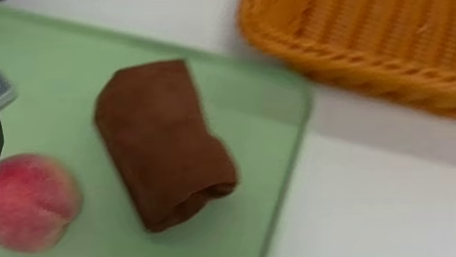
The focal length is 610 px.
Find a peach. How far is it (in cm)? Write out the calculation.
Pixel: (31, 201)
Endpoints: (21, 252), (46, 157)
Size in pixels = sqrt((46 - 21)**2 + (252 - 157)**2) = 98 px
Actual size ~ 7.0 cm
Depth = focal length * actual size / size in pixels = 610 * 7.0 / 98 = 43.6 cm
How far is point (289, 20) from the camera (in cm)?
50.3
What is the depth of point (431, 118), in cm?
47.7
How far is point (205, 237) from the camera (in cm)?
45.2
